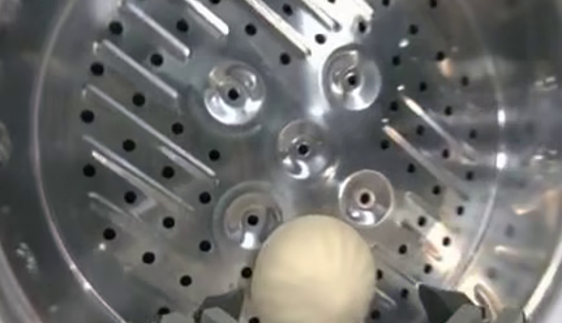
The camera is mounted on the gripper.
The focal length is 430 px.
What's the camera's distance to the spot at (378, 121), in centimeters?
about 26.9cm
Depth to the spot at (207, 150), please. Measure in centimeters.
about 24.6cm
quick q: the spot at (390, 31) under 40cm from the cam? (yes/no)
yes
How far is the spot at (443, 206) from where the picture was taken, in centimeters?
about 28.3cm
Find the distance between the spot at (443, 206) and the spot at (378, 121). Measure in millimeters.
about 75mm
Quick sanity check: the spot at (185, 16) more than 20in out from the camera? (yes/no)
no
